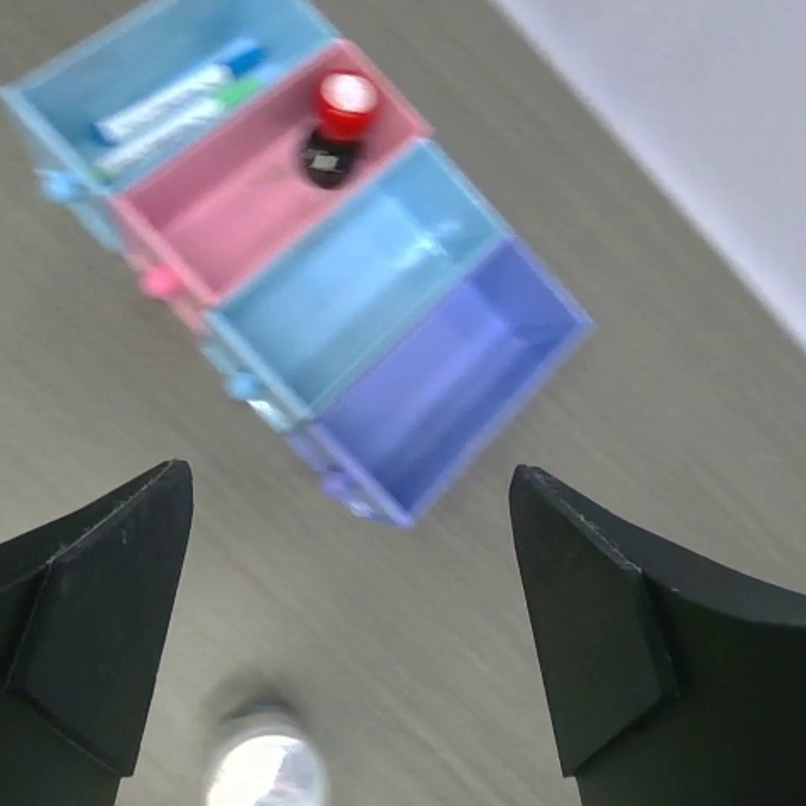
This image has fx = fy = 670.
Along the gripper's pointing direction, the pink bin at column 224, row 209 lies ahead of the fingertips by 27.7 cm.
